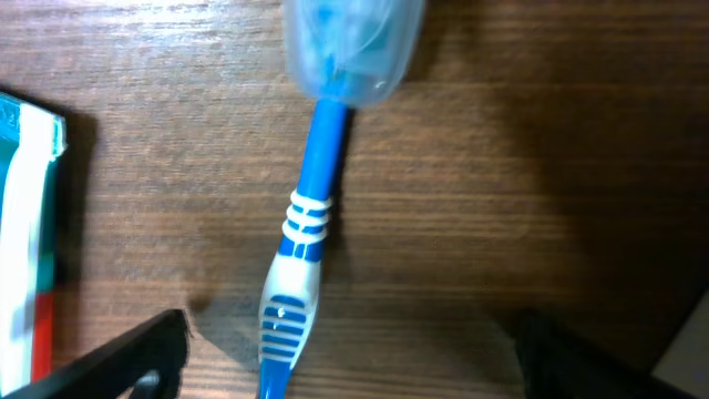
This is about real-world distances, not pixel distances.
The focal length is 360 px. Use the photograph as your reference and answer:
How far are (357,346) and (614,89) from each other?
0.088m

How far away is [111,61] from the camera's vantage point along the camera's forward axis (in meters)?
0.070

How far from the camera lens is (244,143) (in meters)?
0.077

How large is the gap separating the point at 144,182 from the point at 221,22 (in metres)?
0.041

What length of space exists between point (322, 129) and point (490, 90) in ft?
0.109

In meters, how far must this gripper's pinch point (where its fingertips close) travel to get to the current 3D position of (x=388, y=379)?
0.030

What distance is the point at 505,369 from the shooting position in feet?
0.348

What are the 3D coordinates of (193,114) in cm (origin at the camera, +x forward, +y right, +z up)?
(7.5, -3.4, 1.8)

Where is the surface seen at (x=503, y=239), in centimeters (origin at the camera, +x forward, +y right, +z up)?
(8.5, 3.5, -0.9)

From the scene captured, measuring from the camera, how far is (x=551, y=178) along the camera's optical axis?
77mm

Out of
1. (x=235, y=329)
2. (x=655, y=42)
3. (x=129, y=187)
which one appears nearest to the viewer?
(x=655, y=42)

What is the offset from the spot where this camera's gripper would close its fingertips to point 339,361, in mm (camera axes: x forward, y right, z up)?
(14, -4, -15)

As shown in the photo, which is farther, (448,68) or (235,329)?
(235,329)

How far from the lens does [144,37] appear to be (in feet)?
0.223

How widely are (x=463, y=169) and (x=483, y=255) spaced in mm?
24

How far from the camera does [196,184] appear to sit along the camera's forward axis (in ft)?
0.271

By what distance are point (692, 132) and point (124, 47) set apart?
0.112m

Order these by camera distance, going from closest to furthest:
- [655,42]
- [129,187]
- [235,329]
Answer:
[655,42]
[129,187]
[235,329]

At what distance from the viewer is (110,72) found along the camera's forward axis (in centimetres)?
7.1

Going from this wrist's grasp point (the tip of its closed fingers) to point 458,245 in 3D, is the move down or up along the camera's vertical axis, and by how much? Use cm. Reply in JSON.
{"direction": "up", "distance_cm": 2.3}

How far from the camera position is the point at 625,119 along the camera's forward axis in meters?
0.070

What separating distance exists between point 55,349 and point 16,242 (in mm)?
56

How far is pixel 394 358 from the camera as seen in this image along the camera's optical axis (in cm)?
10.7

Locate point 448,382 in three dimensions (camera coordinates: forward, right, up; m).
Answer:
(0.110, 0.029, -0.056)

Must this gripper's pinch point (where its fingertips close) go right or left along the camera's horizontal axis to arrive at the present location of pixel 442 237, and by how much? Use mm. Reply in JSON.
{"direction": "right", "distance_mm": 22}

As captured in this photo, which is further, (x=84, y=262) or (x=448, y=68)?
(x=84, y=262)
